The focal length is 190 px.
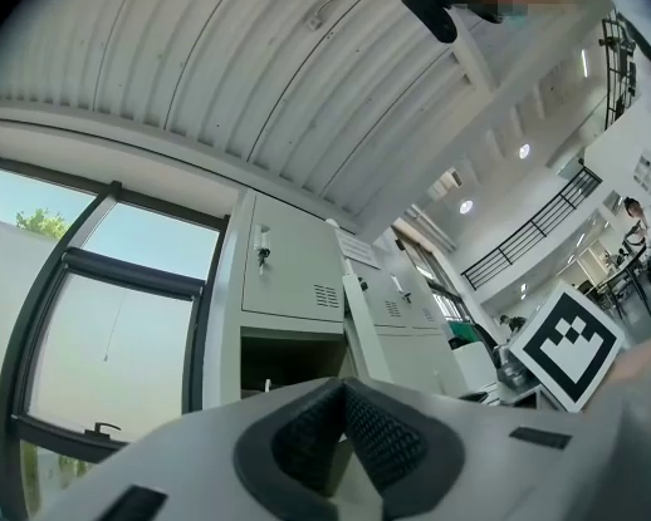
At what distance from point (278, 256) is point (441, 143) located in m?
1.744

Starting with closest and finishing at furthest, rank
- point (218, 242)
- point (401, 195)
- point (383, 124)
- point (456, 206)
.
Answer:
point (218, 242)
point (383, 124)
point (401, 195)
point (456, 206)

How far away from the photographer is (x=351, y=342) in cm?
41.4

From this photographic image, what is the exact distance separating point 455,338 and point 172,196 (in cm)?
206.9

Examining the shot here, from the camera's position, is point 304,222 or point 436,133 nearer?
point 304,222

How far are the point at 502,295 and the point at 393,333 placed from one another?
7086mm

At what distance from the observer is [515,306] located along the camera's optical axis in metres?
4.863

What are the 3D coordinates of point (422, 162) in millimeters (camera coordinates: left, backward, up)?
(-851, -1492, 898)

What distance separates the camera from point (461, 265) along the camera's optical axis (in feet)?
18.689

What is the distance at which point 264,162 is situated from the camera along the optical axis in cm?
149.8

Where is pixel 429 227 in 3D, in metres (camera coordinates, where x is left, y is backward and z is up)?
(-3.067, -5.175, 1.028)

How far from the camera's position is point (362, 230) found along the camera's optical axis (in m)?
1.951

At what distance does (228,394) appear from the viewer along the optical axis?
0.219 m

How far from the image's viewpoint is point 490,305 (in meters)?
5.075

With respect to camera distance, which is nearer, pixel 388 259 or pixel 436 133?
pixel 388 259

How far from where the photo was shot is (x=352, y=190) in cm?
184.3

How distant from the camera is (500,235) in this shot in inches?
185.16

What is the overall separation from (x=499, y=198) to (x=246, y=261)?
772.8cm

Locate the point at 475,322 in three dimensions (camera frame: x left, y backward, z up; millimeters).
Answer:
(-4302, -4309, -1703)

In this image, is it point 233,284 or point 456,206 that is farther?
point 456,206

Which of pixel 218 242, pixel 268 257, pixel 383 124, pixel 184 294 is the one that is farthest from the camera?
pixel 383 124

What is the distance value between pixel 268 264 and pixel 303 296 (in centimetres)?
11.3

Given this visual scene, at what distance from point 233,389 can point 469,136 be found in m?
2.126
